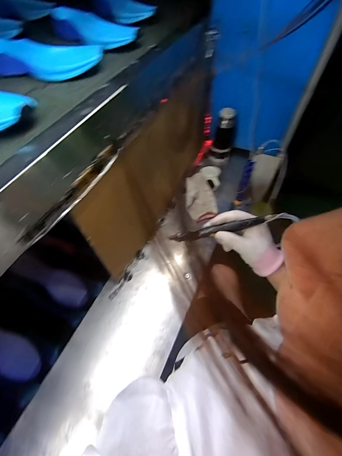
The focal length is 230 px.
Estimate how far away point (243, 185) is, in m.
0.74
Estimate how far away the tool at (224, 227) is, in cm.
35.7
